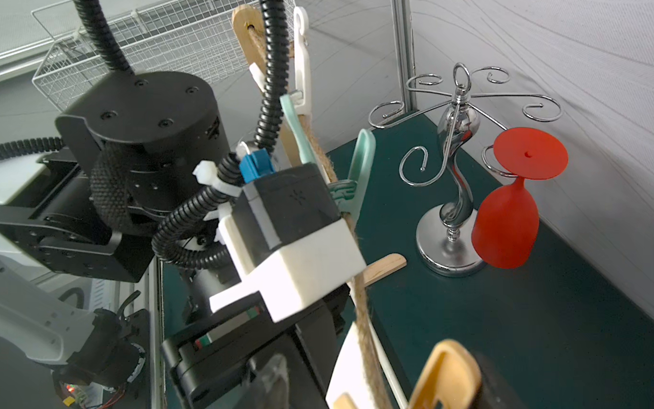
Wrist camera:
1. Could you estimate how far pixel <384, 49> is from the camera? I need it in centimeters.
76.3 cm
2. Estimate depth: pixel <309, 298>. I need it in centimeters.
11.4 cm
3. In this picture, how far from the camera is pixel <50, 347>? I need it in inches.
19.3 in
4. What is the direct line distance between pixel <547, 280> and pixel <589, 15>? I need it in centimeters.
39.3 cm
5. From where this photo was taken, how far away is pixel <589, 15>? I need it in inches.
13.8 in
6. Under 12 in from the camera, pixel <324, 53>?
No
